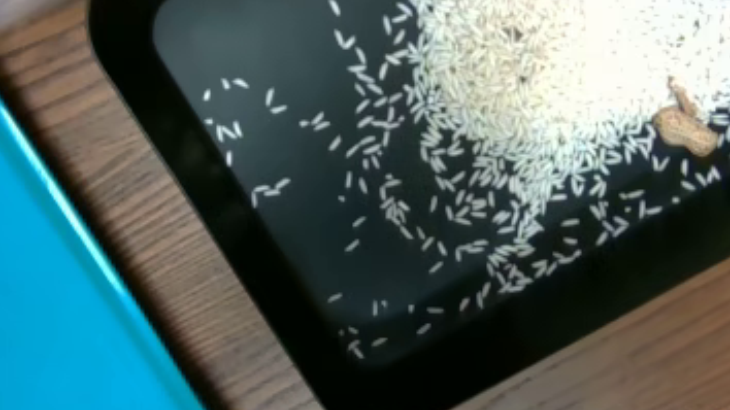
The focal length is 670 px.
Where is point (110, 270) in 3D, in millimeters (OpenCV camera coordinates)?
(-96, 25, 248)

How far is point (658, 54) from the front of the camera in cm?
25.7

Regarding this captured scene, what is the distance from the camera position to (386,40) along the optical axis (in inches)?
9.87

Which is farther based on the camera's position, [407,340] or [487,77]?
[407,340]

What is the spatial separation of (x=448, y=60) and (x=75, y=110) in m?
0.141

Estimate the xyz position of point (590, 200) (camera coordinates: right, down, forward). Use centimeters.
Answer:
(8.9, -0.1, 26.7)

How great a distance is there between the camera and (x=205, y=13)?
0.245 m

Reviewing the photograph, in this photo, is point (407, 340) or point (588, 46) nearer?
point (588, 46)

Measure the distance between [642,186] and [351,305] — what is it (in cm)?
12.4

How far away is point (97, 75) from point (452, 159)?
0.449 feet

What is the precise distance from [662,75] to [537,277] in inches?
3.56

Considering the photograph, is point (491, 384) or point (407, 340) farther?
point (407, 340)

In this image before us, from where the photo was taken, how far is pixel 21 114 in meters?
0.250

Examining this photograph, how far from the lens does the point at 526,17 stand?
9.77 inches

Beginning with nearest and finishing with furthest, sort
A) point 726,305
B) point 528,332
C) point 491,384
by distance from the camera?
point 491,384
point 528,332
point 726,305

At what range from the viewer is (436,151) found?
0.259 m

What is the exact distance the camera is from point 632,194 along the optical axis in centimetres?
26.7

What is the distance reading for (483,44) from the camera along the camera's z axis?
250 millimetres

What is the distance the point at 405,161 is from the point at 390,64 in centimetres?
3.7

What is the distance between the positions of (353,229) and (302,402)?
0.078 meters

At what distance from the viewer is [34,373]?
0.265 m

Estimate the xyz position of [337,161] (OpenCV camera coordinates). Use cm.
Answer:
(-1.1, -1.6, 25.8)

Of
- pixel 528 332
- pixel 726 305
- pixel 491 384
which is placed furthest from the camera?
pixel 726 305
